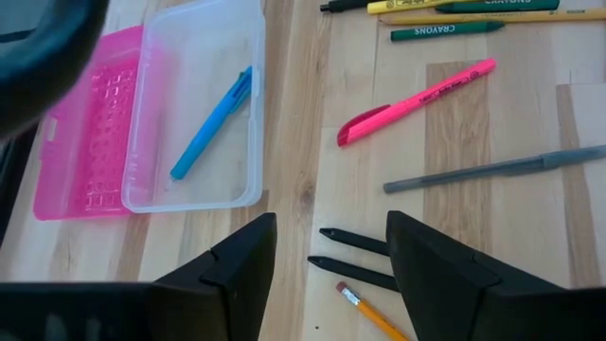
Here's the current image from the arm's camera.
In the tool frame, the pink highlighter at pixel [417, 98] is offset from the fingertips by 8.0 cm to the right, 2.8 cm up and 15.8 cm forward.
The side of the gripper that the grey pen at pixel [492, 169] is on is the right.
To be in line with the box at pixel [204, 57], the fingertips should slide 12.4 cm to the left.
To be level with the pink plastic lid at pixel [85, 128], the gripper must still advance 27.0 cm.
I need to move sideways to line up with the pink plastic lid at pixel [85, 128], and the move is 27.9 cm to the left.
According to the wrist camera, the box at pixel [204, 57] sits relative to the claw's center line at 6.1 cm up.
